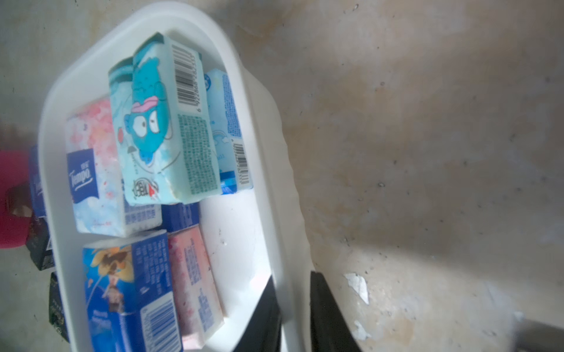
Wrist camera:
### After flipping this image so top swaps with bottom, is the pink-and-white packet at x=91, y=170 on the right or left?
left

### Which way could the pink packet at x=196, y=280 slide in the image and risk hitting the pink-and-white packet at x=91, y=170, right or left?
left

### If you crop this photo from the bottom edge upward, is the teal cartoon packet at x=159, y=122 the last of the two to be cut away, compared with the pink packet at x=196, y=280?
yes

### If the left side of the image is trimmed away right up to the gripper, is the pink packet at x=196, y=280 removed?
yes

